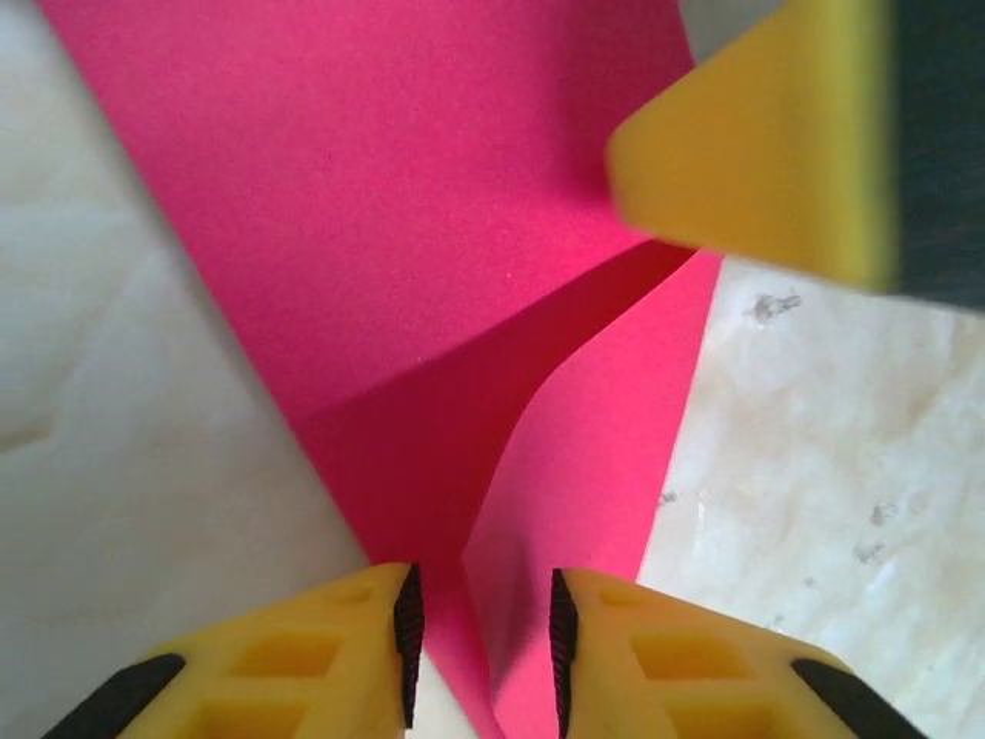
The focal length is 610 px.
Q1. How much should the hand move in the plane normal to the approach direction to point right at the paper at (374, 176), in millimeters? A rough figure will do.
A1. left: 18 / up: 58

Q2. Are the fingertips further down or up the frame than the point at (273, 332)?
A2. down

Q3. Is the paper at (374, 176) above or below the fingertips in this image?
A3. above

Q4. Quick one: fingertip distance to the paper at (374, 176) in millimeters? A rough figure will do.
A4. 68

